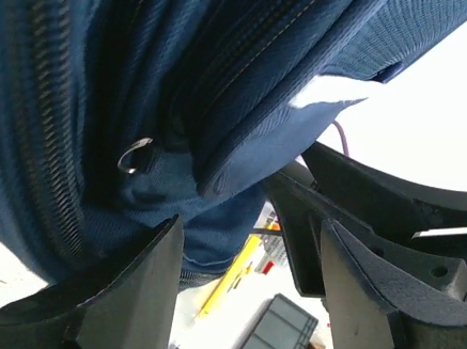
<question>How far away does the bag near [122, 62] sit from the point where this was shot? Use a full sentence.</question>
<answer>The picture puts the bag at a depth of 9.7 centimeters.</answer>
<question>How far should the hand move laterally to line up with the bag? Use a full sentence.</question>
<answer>The lateral shift required before the jaws line up with the bag is 2.8 centimeters to the left.</answer>
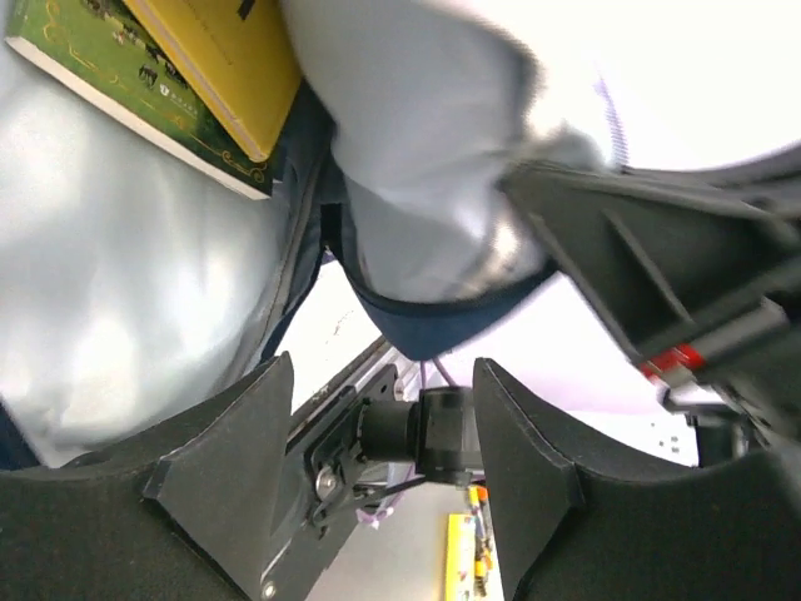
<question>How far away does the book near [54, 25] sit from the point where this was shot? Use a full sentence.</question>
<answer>The picture puts the book near [54, 25] at a depth of 15.3 centimeters.</answer>
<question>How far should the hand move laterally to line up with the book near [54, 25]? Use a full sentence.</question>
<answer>The lateral shift required before the jaws line up with the book near [54, 25] is 10.3 centimeters to the left.</answer>
